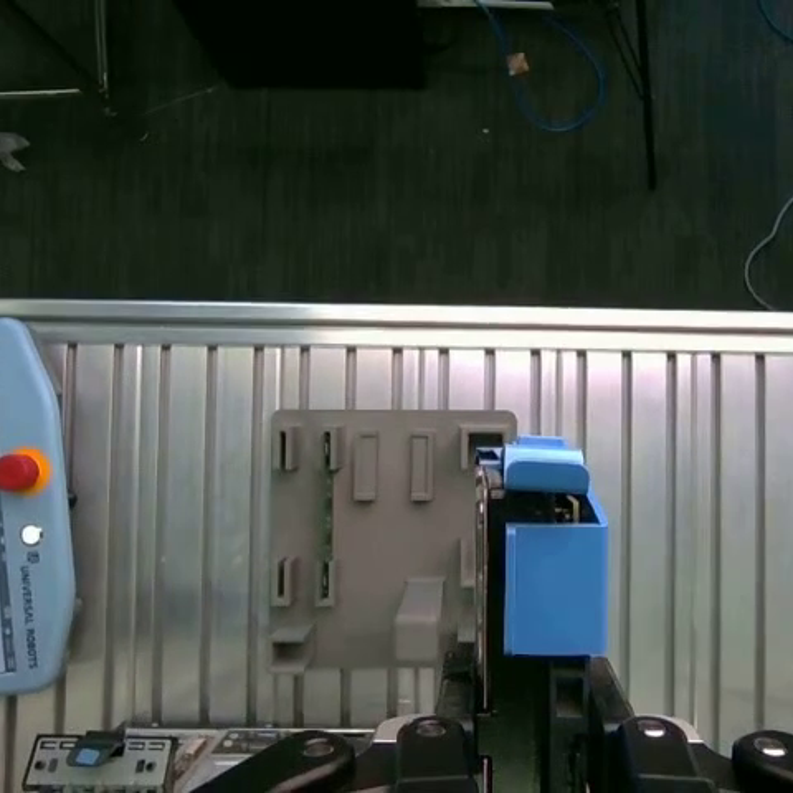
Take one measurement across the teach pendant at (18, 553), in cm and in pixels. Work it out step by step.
Actual size ≈ 29.1 cm
Edge pixels: (18, 322), (18, 694)
Size in the image = 694 - 322 = 372 px
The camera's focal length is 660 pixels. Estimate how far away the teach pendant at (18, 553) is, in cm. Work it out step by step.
Depth = focal length · actual size / size in the image = 660 · 29.1 / 372 = 51.6 cm
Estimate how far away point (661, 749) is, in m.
0.104
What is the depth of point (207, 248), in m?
1.371
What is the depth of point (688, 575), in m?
0.567
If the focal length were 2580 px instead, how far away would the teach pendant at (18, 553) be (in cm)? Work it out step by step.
Depth = focal length · actual size / size in the image = 2580 · 29.1 / 372 = 201.8 cm
